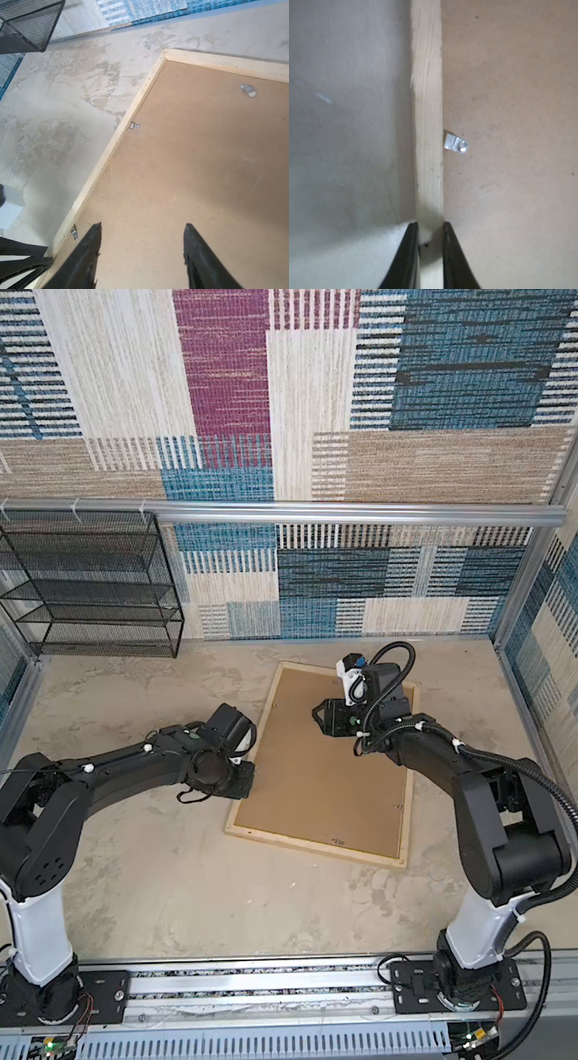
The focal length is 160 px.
the metal clip at (455, 145) camera depth: 10.0 cm
tool-frame up/down offset to the metal clip at (455, 145): 4.0 cm up
L/R offset to the metal clip at (455, 145): 1.6 cm to the right
